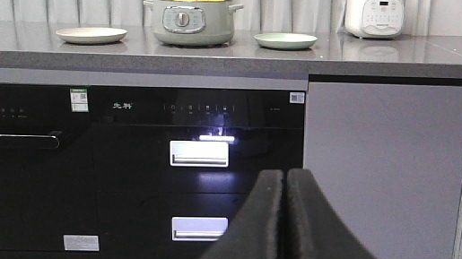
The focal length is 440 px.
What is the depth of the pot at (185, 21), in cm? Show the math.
Physical size ≈ 23.1 cm
Edges: (153, 20), (232, 23)
Apparent size = √((232 − 153)² + (23 − 20)²) = 79 px
Distance from the camera = focal length × physical size / apparent size = 440 × 23.1 / 79 = 128.7 cm
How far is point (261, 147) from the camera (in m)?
1.255
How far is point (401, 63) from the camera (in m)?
1.185
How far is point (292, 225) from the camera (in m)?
0.092
